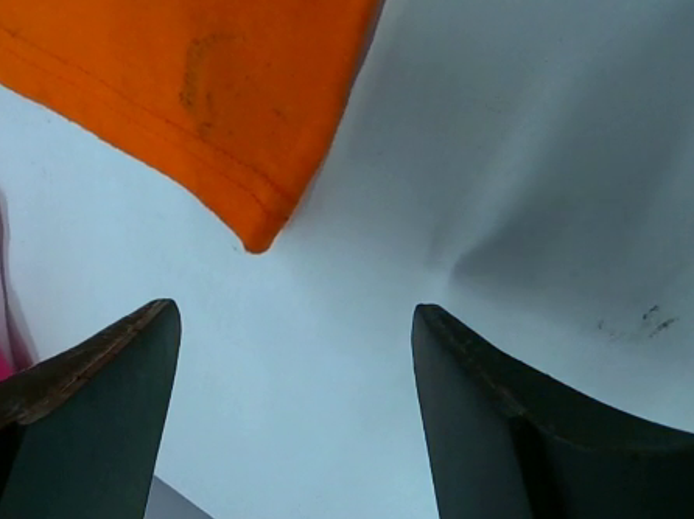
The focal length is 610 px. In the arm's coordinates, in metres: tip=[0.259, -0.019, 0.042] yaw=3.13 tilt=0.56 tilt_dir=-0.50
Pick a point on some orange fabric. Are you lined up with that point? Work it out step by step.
Orange fabric: pixel (184, 6)
Going straight down, the gripper lands at: (350, 250)
Gap right in the picture ≈ -0.043 m
Gap up in the picture ≈ 0.063 m
Picture right, in the arm's axes = (cos(yaw), sin(yaw)) = (cos(3.13), sin(3.13)) = (-1.000, 0.012)
Picture up, in the arm's axes = (-sin(yaw), cos(yaw)) = (-0.012, -1.000)
Move = gap right · picture right + gap up · picture up = -0.043 · (-1.000, 0.012) + 0.063 · (-0.012, -1.000) = (0.042, -0.064) m
New position = tip + move = (0.259, -0.019) + (0.042, -0.064) = (0.301, -0.083) m
Distance to move = √(0.042² + (-0.064)²) = 0.077 m
Lined up (within 0.02 m)? 0.077 ≥ 0.02, so no
